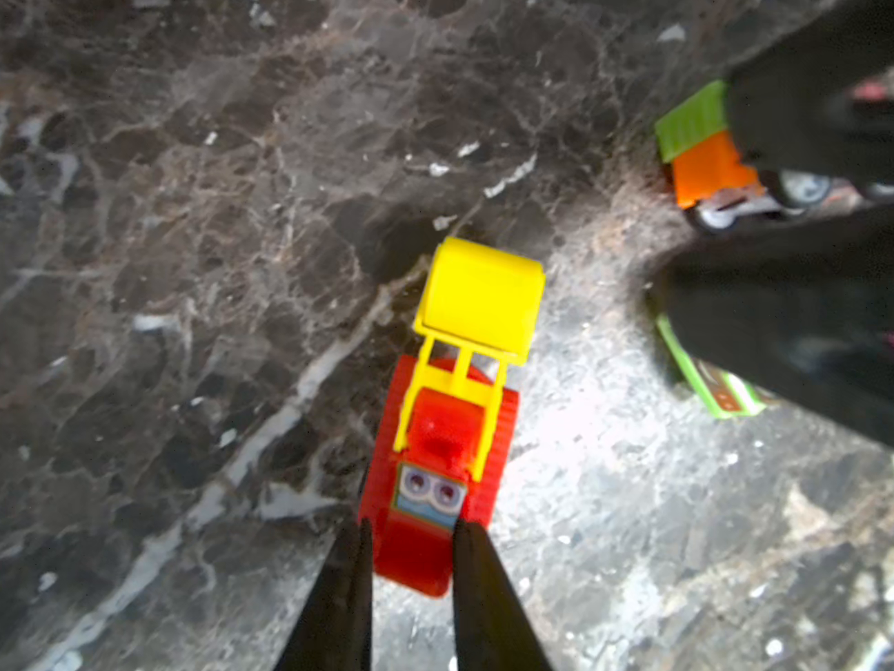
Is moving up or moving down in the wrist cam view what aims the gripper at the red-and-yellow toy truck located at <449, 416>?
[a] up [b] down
[a] up
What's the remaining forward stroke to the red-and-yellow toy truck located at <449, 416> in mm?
10mm.
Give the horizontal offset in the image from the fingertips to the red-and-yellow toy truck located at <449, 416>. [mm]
Right by 7mm.
